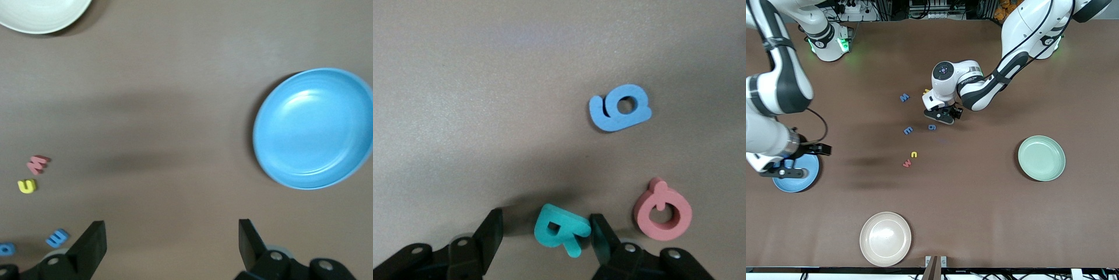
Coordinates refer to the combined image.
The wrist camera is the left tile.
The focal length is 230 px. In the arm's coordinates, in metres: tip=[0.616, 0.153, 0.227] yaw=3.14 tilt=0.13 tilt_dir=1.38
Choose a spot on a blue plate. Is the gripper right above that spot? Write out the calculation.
Blue plate: at (314, 127)
Where the gripper would land: (183, 143)
Gap right in the picture ~ 0.221 m
Gap up in the picture ~ 0.024 m
Picture right, in the arm's axes = (cos(yaw), sin(yaw)) = (cos(3.14), sin(3.14)) = (-1.000, 0.002)
Picture up, in the arm's axes = (-sin(yaw), cos(yaw)) = (-0.002, -1.000)
Move = gap right * picture right + gap up * picture up = 0.221 * (-1.000, 0.002) + 0.024 * (-0.002, -1.000) = (-0.221, -0.024) m
Goal = tip + move = (0.616, 0.153) + (-0.221, -0.024) = (0.395, 0.129) m
Length of the move = sqrt((-0.221)**2 + (-0.024)**2) = 0.222 m
Lined up (within 0.02 m)? 0.222 >= 0.02, so no
